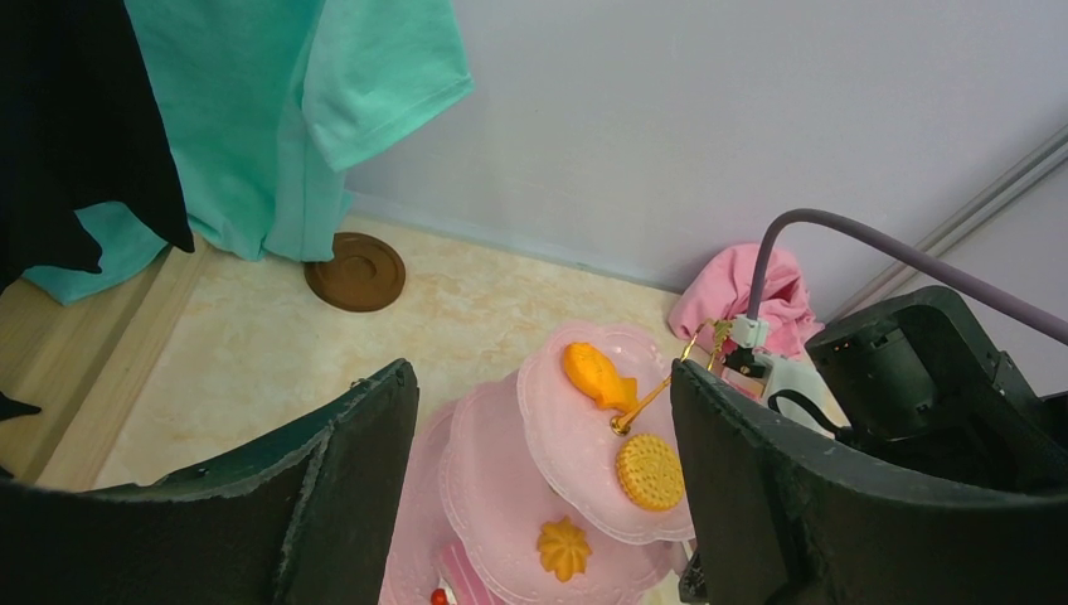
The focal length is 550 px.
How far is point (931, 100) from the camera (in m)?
0.658
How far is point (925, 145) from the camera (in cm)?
70.7
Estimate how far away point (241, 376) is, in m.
0.494
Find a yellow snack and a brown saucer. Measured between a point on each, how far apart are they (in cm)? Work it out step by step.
Yellow snack: at (646, 459), depth ≈ 34.3 cm
Brown saucer: at (358, 280), depth ≈ 60.5 cm
Offset across the image ≈ 29.8 cm
Depth offset = 60.5 - 34.3 = 26.2 cm
Straight-line distance = √(offset across the image² + depth offset²) = √(29.8² + 26.2²) = 39.7 cm
